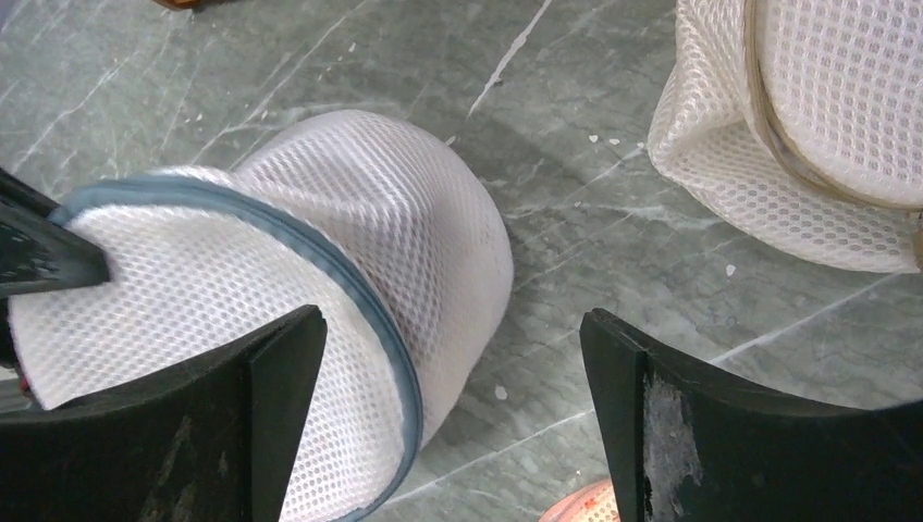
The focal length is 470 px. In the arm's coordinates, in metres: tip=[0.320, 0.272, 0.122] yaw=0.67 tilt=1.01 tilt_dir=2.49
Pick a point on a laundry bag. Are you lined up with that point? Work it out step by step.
Laundry bag: pixel (351, 225)
Where the gripper would land if lowered straight down: (540, 311)
Offset right in the image ≈ -0.036 m
Offset up in the image ≈ 0.031 m
Image right, in the arm's axes = (cos(yaw), sin(yaw)) = (cos(0.67), sin(0.67)) = (0.784, 0.621)
Image up, in the arm's axes = (-sin(yaw), cos(yaw)) = (-0.621, 0.784)
Move = offset right × image right + offset up × image up = -0.036 × (0.784, 0.621) + 0.031 × (-0.621, 0.784) = (-0.047, 0.002) m
Goal = tip + move = (0.320, 0.272) + (-0.047, 0.002) = (0.273, 0.274) m
Length of the move = √((-0.047)² + 0.002²) = 0.047 m
Lined up (within 0.02 m)? 0.047 ≥ 0.02, so no
